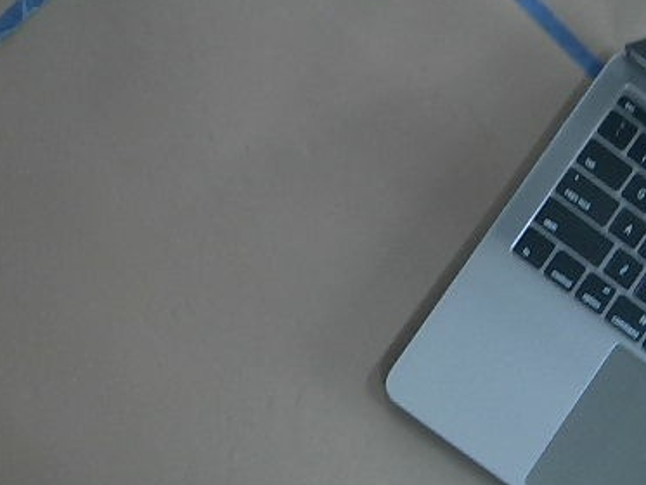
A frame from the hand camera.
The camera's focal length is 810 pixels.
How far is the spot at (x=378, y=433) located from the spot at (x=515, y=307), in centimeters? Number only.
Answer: 9.1
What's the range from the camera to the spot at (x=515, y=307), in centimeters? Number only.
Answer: 39.7
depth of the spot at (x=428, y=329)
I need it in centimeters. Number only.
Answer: 39.2
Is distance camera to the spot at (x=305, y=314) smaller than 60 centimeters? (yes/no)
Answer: Yes
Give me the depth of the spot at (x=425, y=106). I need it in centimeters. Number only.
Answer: 39.9
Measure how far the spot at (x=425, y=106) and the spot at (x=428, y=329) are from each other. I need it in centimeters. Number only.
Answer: 11.0
